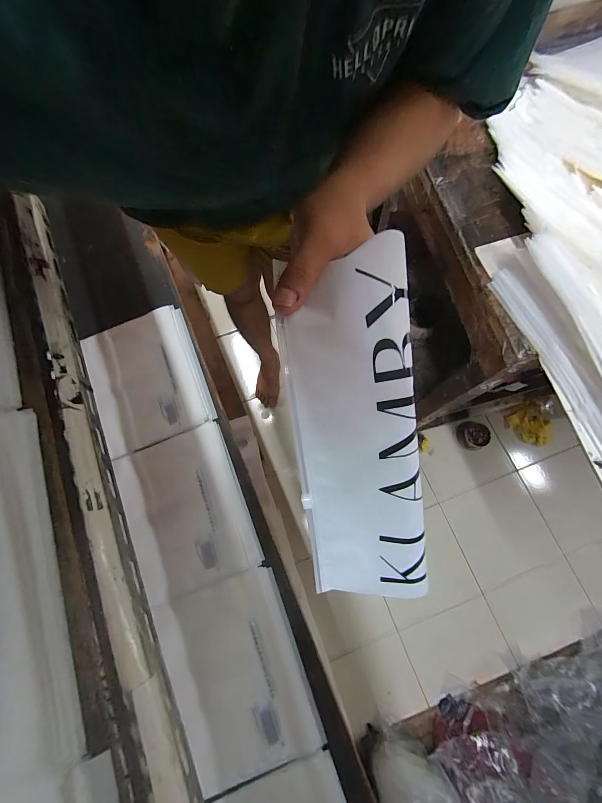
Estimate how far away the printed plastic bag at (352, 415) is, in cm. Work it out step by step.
Edges: (363, 243), (387, 597)
Real size ≈ 26.2 cm
Size in pixels = √((387 − 363)² + (597 − 243)²) = 355 px
Focal length ≈ 310 px
Distance from the camera = focal length × real size / size in pixels = 310 × 26.2 / 355 = 22.9 cm
